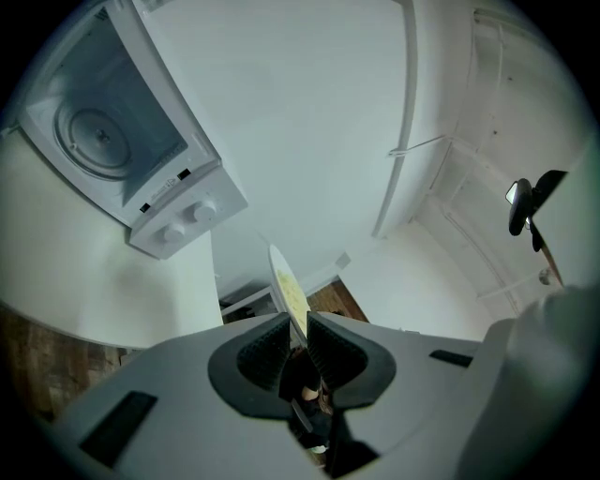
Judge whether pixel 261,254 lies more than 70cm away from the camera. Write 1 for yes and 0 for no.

1

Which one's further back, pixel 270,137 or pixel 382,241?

pixel 382,241

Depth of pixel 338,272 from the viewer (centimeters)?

203cm

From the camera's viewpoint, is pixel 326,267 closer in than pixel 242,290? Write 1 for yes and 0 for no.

0

